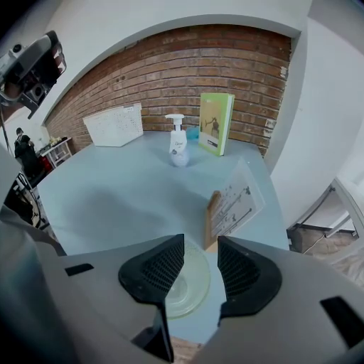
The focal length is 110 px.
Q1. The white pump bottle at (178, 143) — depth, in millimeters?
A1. 320 millimeters

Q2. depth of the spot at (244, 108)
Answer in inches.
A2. 18.5 inches

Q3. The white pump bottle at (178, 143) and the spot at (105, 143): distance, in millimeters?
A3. 576 millimeters

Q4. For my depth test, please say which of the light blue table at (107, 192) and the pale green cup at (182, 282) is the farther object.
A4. the light blue table

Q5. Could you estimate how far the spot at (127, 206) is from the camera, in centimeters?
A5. 26.6 centimeters

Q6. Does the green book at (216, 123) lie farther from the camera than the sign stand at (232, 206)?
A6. yes

